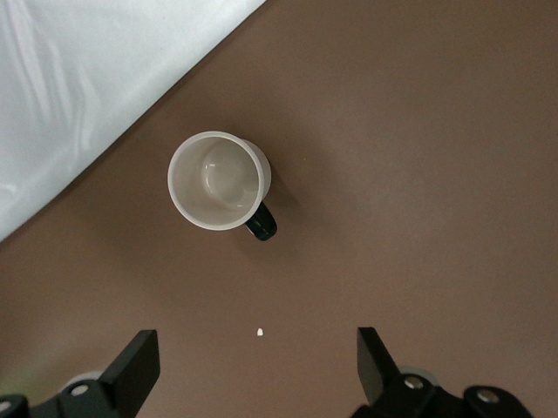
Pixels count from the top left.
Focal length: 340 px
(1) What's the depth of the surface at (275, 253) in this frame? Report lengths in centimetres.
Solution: 41.9 cm
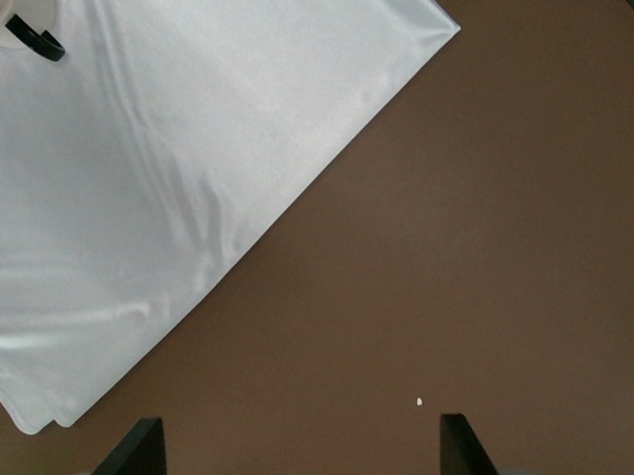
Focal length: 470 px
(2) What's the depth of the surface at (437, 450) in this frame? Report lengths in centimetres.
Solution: 61.8 cm
